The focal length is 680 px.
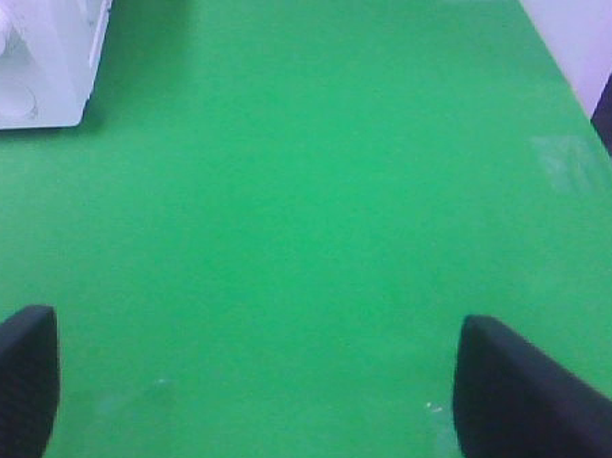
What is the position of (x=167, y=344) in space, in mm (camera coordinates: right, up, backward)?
(-82, -68, -403)

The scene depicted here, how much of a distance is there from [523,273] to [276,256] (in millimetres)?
159

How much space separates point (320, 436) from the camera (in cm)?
37.3

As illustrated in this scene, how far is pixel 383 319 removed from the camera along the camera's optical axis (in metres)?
0.42

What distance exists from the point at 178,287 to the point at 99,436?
0.10m

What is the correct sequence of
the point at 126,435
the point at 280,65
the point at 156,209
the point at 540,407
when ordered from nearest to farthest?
the point at 540,407
the point at 126,435
the point at 156,209
the point at 280,65

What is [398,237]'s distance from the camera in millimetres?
465

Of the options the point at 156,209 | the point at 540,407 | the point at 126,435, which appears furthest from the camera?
the point at 156,209

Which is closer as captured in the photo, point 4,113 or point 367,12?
point 4,113

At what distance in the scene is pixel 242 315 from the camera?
0.42 m

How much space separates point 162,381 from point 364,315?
127 millimetres

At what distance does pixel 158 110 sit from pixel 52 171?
100 millimetres

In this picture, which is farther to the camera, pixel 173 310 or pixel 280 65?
pixel 280 65

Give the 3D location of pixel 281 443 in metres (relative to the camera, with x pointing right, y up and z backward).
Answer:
(-0.013, -0.113, -0.369)

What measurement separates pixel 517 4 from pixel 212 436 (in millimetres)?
509

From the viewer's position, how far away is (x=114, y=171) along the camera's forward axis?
0.49 m

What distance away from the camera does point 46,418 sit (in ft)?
0.37

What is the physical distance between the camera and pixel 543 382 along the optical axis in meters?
0.10

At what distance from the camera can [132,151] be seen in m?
0.51

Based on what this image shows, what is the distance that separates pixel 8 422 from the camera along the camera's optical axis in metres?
0.10

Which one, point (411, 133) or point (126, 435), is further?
point (411, 133)

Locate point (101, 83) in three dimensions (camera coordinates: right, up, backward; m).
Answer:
(-0.174, 0.124, -0.562)

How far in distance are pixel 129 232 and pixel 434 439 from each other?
0.23 meters
